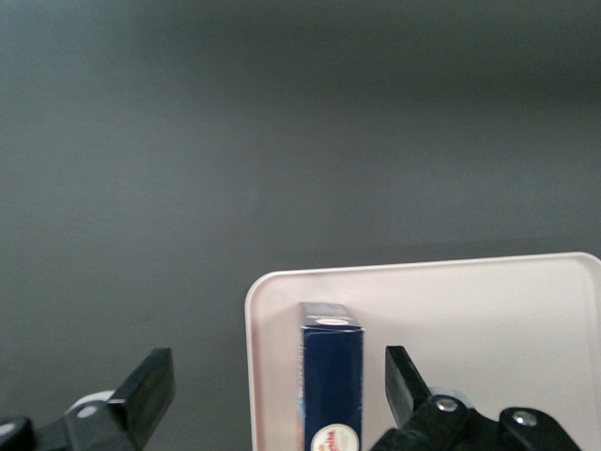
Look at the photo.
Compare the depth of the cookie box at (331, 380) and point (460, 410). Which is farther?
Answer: cookie box at (331, 380)
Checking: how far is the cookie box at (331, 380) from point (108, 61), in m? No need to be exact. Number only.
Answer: 0.36
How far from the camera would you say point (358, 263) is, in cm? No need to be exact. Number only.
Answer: 36
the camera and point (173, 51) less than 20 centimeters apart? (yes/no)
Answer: no
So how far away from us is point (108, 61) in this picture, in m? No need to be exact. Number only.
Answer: 0.36
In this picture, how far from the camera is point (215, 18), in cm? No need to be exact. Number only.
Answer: 37
